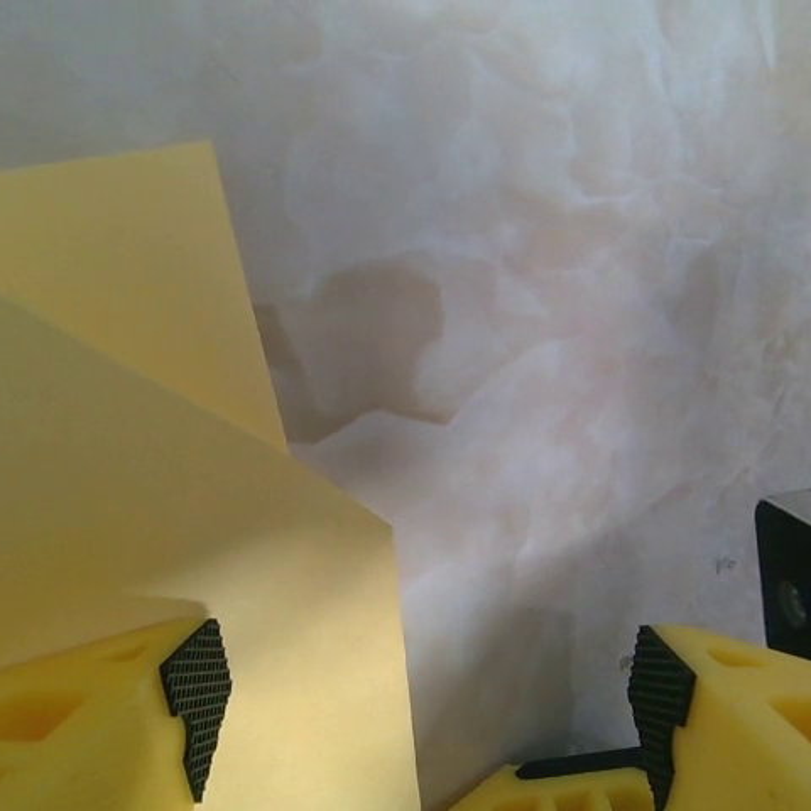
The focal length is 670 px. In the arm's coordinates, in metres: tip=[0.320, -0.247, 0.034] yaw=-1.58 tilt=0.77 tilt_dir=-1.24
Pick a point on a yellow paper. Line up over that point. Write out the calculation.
Yellow paper: pixel (78, 507)
Spot straight below the gripper: (348, 604)
Offset right in the picture ≈ -0.038 m
Offset up in the picture ≈ 0.026 m
Picture right, in the arm's axes = (cos(yaw), sin(yaw)) = (cos(-1.58), sin(-1.58)) = (-0.009, -1.000)
Picture up, in the arm's axes = (-sin(yaw), cos(yaw)) = (1.000, -0.009)
Move = offset right × picture right + offset up × picture up = -0.038 × (-0.009, -1.000) + 0.026 × (1.000, -0.009) = (0.026, 0.038) m
Target = tip + move = (0.320, -0.247) + (0.026, 0.038) = (0.346, -0.209) m
Distance to move = √(0.026² + 0.038²) = 0.046 m
Lined up already (within 0.02 m)? 0.046 ≥ 0.02, so no
